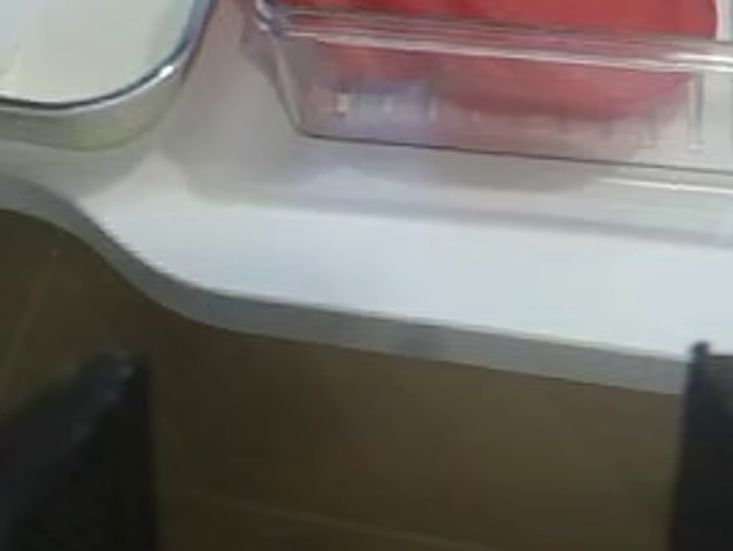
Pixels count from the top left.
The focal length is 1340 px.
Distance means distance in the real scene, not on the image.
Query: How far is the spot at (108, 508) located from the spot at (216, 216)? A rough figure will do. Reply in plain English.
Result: They're about 213 mm apart.
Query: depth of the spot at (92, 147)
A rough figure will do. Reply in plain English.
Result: Depth: 319 mm.
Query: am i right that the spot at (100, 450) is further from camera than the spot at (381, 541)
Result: no
